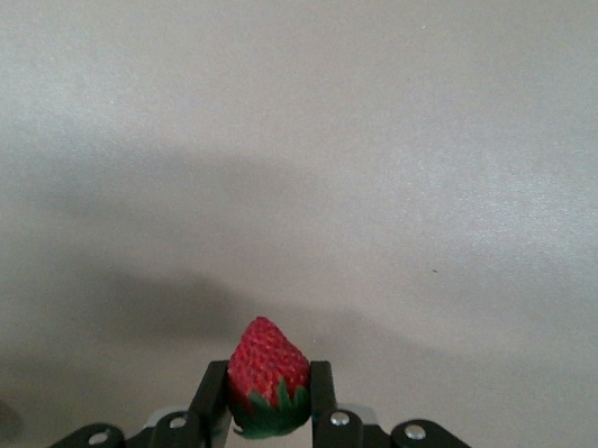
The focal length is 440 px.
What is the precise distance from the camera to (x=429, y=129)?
21.5 centimetres

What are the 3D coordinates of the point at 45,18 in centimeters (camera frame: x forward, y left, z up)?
(21.7, 12.8, 10.4)

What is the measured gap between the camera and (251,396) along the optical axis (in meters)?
0.138

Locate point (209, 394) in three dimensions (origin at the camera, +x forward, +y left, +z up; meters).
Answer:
(0.133, 0.027, -0.053)

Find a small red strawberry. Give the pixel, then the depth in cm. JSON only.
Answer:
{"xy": [264, 362], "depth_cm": 14.3}

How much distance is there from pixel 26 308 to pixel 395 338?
19.8 cm

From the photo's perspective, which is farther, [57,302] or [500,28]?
[57,302]

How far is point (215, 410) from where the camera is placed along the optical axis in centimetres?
12.9

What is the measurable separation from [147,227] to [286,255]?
0.073 meters

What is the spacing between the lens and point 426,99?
0.213m

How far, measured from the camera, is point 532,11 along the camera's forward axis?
0.207 metres

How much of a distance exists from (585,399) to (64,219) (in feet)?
0.945

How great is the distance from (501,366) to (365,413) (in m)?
0.084

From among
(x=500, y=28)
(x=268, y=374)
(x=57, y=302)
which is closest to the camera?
(x=268, y=374)

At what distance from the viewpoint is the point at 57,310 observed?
0.761 feet

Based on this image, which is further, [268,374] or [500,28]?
[500,28]

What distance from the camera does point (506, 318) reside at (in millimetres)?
222

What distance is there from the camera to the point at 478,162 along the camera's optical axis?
0.707 feet
